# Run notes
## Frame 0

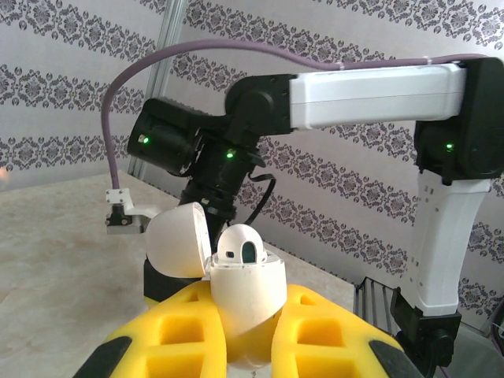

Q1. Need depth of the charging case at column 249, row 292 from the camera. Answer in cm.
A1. 7.4

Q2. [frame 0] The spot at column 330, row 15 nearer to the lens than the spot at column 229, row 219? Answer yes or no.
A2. no

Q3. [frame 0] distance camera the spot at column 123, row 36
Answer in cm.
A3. 72.8

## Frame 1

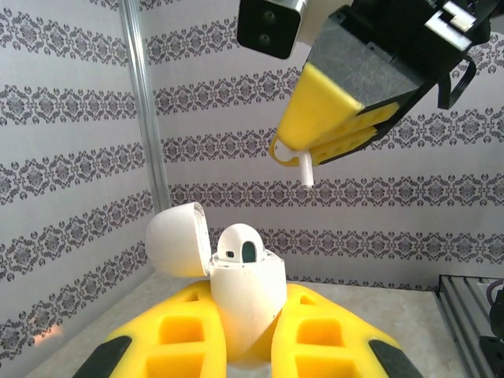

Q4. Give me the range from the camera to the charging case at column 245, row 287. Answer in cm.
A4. 7.4

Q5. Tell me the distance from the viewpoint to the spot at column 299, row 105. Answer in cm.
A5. 14.8

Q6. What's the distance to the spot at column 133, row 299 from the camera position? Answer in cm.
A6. 75.9

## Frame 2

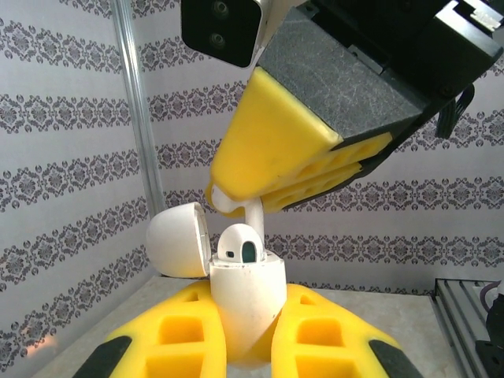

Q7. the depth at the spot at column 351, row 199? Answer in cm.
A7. 73.5

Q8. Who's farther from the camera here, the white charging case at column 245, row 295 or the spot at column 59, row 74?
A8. spot at column 59, row 74

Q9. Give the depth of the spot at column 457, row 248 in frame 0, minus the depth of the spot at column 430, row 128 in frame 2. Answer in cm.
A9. -26.2

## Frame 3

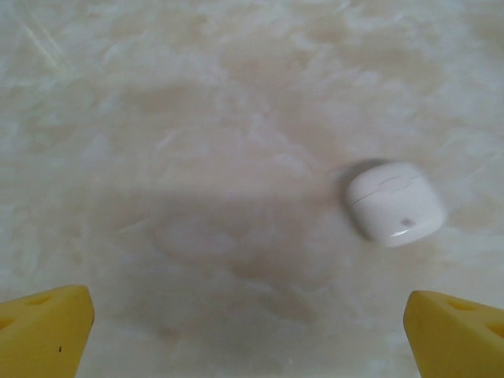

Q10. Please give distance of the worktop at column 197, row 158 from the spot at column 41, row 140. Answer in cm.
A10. 11.6

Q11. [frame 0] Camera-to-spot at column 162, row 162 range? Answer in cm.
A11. 31.4

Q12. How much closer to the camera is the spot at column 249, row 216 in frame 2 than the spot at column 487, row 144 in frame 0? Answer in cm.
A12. 20.9

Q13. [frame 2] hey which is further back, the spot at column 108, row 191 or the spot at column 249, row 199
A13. spot at column 108, row 191

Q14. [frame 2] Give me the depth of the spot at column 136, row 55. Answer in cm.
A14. 83.1

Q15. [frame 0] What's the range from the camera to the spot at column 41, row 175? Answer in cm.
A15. 68.2

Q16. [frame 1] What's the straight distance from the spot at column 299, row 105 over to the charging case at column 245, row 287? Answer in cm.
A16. 10.1

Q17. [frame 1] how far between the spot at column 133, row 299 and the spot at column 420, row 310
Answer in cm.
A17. 64.1

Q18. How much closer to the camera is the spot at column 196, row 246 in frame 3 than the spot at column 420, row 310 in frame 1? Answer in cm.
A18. 42.3

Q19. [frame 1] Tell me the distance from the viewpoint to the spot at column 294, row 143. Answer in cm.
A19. 15.3

